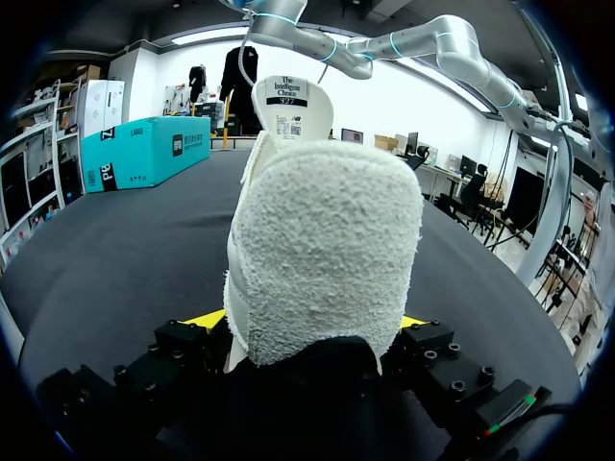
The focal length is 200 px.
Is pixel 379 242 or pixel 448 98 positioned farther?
pixel 448 98

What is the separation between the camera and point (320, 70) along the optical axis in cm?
236.5

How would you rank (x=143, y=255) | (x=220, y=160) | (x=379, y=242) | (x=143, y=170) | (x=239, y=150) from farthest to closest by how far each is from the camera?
1. (x=239, y=150)
2. (x=220, y=160)
3. (x=143, y=170)
4. (x=143, y=255)
5. (x=379, y=242)

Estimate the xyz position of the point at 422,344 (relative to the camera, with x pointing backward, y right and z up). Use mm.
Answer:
(-59, 44, -41)

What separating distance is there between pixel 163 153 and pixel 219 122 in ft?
8.504

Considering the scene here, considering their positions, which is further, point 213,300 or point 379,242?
point 213,300

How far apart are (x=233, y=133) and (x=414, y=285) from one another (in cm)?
283.2

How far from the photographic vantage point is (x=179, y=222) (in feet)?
0.759

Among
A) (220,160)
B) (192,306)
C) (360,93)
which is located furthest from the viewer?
(360,93)

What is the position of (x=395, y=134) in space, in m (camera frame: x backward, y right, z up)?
(-2.920, 1.538, 1.721)

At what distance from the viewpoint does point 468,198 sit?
216.6cm

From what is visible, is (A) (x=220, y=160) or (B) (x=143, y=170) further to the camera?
(A) (x=220, y=160)

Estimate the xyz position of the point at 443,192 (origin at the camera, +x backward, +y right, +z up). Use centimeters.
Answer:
(-351.6, 292.6, 91.3)

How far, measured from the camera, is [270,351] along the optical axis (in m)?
0.058

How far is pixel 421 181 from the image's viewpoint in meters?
3.437

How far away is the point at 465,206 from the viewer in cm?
223.8

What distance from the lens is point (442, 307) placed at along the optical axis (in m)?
0.153

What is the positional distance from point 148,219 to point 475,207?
3363 millimetres

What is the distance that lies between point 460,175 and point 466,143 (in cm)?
95.6

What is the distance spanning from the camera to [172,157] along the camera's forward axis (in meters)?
0.399

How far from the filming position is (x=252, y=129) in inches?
92.44

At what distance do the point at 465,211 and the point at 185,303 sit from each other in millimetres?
3289

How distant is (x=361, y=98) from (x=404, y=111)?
83.0 centimetres
